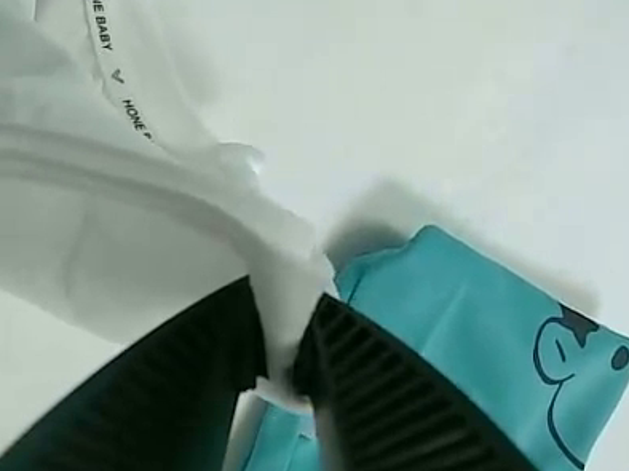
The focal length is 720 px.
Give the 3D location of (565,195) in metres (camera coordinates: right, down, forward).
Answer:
(0.117, -0.019, 0.334)

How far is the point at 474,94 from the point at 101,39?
159 mm

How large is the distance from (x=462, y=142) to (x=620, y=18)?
101 millimetres

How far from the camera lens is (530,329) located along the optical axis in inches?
11.74

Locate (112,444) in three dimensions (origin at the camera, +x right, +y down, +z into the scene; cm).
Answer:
(-2.5, 2.6, 9.2)

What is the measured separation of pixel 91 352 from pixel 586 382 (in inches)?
7.99

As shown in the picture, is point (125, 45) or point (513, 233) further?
point (513, 233)

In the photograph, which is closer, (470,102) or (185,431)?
(185,431)

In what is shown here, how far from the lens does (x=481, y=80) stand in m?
0.32

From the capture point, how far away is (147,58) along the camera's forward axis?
27.1 centimetres

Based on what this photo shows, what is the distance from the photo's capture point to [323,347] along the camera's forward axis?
117 mm

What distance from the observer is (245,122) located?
0.941ft

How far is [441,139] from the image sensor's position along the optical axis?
31.3 cm

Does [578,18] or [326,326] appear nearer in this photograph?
[326,326]

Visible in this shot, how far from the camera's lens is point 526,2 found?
31.9cm

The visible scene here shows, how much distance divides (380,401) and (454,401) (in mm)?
10

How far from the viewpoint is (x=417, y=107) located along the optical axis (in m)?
0.31
